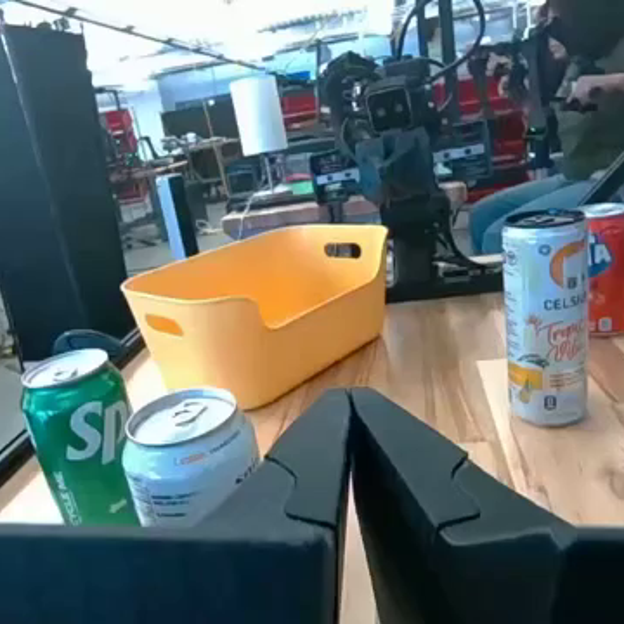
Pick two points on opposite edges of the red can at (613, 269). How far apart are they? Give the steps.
Actual size ≈ 12.5 cm
Endpoints: (610, 204), (616, 332)
Apparent size = √((616 - 610)² + (332 - 204)²) = 128 px
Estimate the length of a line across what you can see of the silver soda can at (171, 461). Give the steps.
Actual size ≈ 6.1 cm
Endpoints: (127, 475), (253, 437)
Apparent size = √((253 - 127)² + (475 - 437)²) = 132 px
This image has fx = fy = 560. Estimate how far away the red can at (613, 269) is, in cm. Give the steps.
Distance = focal length × actual size / apparent size = 560 × 12.5 / 128 = 54.7 cm
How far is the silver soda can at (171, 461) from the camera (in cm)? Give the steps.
Distance = focal length × actual size / apparent size = 560 × 6.1 / 132 = 25.9 cm
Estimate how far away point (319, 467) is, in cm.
7.1
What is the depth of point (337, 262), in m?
0.692
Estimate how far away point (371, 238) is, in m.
0.652
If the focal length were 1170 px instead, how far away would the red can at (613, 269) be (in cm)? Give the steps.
Distance = focal length × actual size / apparent size = 1170 × 12.5 / 128 = 114.3 cm
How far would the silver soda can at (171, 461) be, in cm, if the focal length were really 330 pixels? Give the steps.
Distance = focal length × actual size / apparent size = 330 × 6.1 / 132 = 15.2 cm
